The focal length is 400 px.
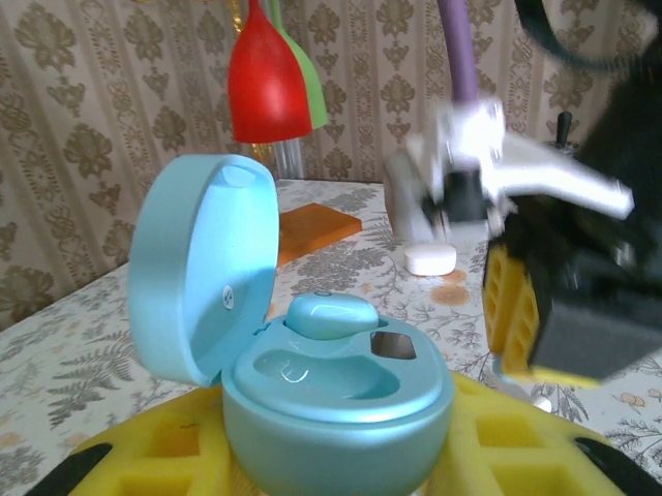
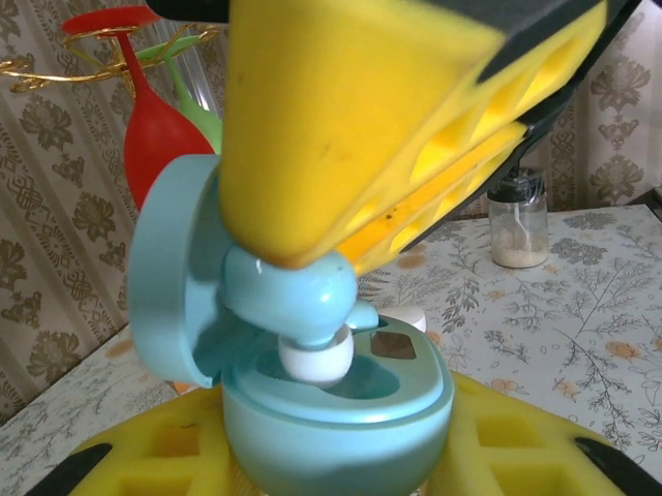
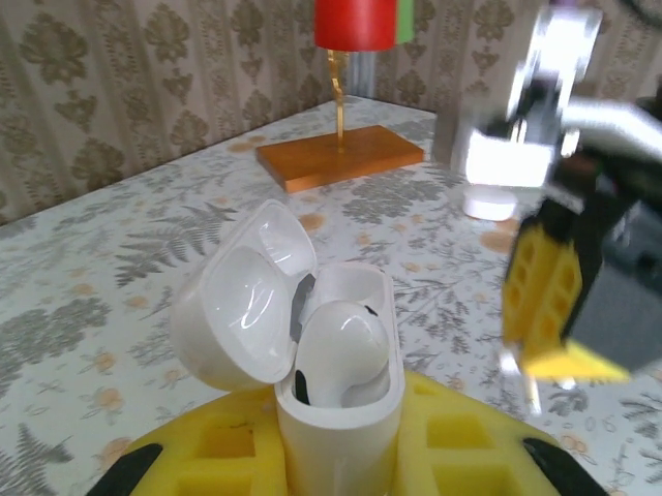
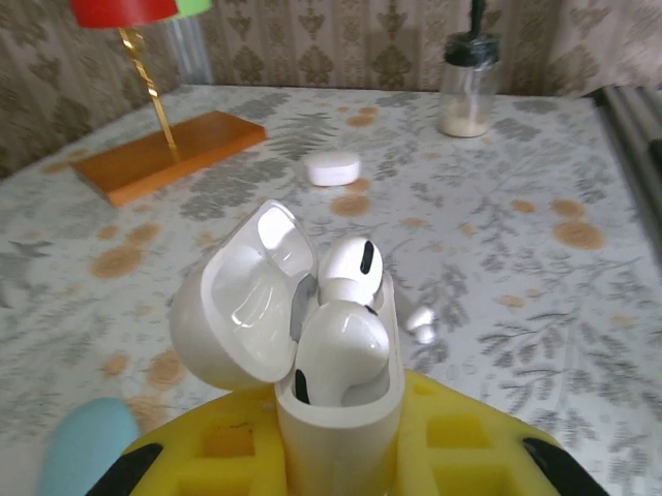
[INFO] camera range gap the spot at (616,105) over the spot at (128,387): 288 millimetres
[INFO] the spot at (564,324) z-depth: 267 millimetres
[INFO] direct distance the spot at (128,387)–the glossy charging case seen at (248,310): 236 millimetres
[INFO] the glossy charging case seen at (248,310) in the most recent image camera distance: 64 millimetres
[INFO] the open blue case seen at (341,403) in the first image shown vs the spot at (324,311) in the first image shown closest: the open blue case seen at (341,403) in the first image shown
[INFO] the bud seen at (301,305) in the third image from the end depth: 55 millimetres
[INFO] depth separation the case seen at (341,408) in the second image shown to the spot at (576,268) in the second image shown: 398 millimetres
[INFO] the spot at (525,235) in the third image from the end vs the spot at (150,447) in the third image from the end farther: the spot at (525,235) in the third image from the end
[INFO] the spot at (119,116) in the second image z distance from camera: 628 millimetres
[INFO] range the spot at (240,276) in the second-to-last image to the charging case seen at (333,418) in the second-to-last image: 28 millimetres
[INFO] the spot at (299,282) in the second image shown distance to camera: 55 millimetres
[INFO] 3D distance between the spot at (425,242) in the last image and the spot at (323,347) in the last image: 293 millimetres
